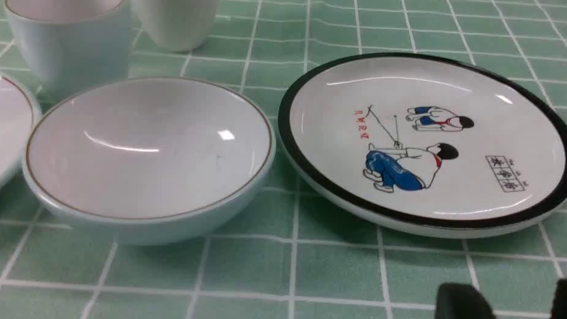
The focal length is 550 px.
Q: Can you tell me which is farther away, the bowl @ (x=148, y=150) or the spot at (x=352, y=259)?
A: bowl @ (x=148, y=150)
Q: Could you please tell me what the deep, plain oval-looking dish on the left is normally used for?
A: Holding or serving food.
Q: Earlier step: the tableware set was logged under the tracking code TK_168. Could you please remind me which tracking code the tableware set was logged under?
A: TK_168
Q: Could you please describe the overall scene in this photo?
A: Several pale, glossy dishes sit on a green surface marked with a grid of white lines. On the right is a round white dish with a black rim, decorated with two illustrated figures and some written characters. Dark gripper tips are partly visible at the bottom right edge.
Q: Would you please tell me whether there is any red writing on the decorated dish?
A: Yes, there is.
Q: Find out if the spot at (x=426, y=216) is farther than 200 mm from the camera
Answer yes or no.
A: Yes
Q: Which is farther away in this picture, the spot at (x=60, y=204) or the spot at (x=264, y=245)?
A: spot at (x=264, y=245)
